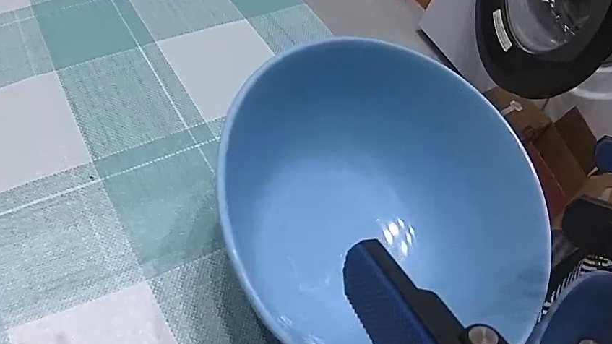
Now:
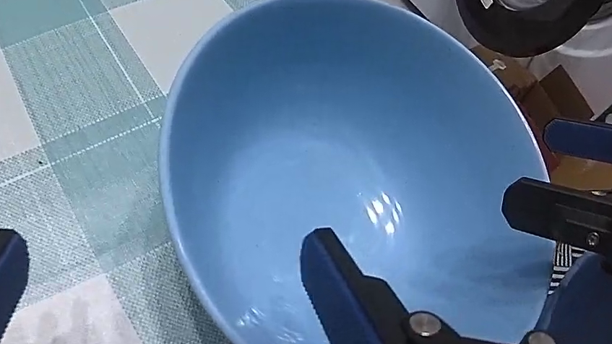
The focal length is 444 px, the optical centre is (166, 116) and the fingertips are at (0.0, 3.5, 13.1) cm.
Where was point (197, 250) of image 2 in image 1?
[246, 259]
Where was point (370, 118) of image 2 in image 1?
[392, 152]
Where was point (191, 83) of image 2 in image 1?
[244, 114]
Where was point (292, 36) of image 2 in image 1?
[330, 77]
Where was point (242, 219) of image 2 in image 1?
[277, 234]
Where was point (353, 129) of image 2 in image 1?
[376, 161]
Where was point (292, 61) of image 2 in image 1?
[328, 98]
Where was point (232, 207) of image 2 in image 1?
[268, 223]
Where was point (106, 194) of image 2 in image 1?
[151, 209]
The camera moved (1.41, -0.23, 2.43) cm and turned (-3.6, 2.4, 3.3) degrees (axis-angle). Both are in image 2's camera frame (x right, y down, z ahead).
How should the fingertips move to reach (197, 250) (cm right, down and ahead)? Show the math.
Same point in image 1: (246, 259)
Lens distortion: too large to triangulate
Depth by eye ≈ 14.6 cm
Right of the camera = (x − centre x) × depth / focal length = (197 − 166) × 14.6 / 444 = 1.0 cm
Down from the camera = (y − centre y) × depth / focal length = (250 − 116) × 14.6 / 444 = 4.4 cm
From the fingertips = (right, down, depth) − fingertips = (1.0, 4.4, 14.6) − (0.0, 3.5, 13.1) = (1.0, 0.9, 1.5) cm
Between the fingers? maybe
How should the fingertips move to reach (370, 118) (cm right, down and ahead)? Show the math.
Same point in image 1: (392, 152)
Lens distortion: too large to triangulate
Depth by eye ≈ 21.3 cm
Right of the camera ≈ 10.6 cm
Down from the camera ≈ 0.1 cm
From the fingertips = (right, down, depth) − fingertips = (10.6, 0.1, 21.3) − (0.0, 3.5, 13.1) = (10.6, -3.4, 8.2) cm
Between the fingers? no
